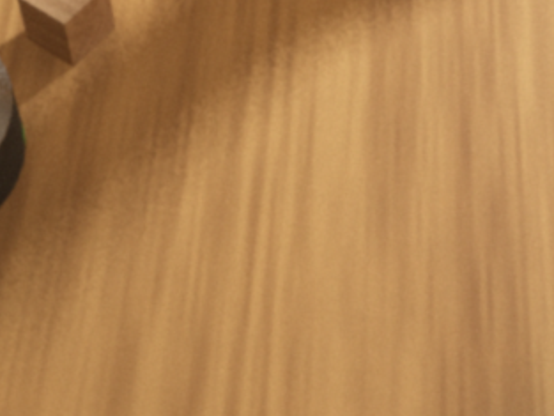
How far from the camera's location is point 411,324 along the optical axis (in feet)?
1.34

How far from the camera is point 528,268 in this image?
41.9 centimetres

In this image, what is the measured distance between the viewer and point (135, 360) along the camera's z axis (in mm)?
400

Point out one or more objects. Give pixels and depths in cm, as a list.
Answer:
- cube (66,11): 45.2 cm

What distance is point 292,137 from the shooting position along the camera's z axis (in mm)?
450
